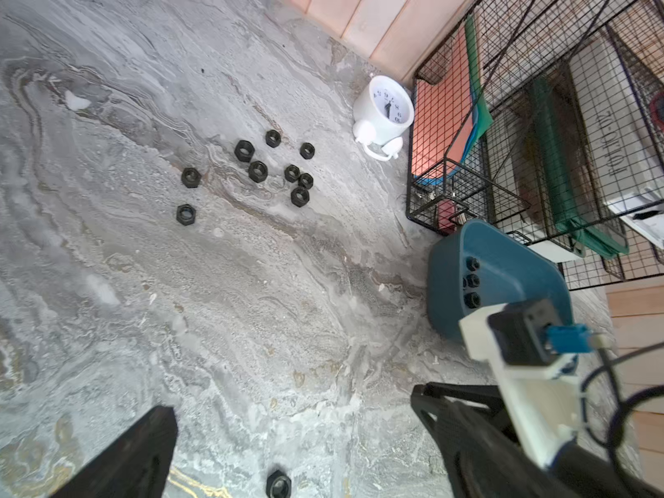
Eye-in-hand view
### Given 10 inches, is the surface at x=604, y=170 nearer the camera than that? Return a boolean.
false

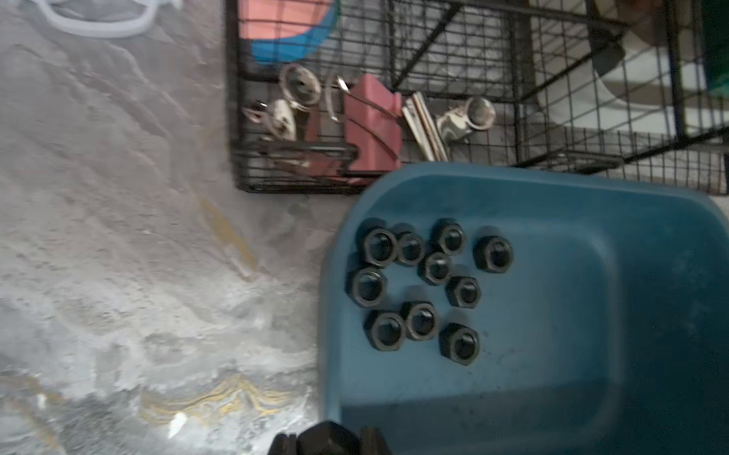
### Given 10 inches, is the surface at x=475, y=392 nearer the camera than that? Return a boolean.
true

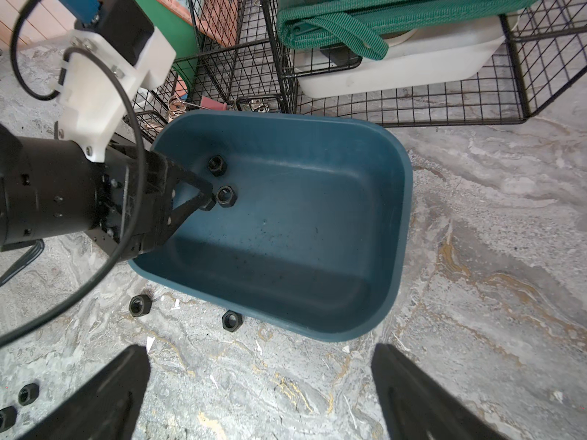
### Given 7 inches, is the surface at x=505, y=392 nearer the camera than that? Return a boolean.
false

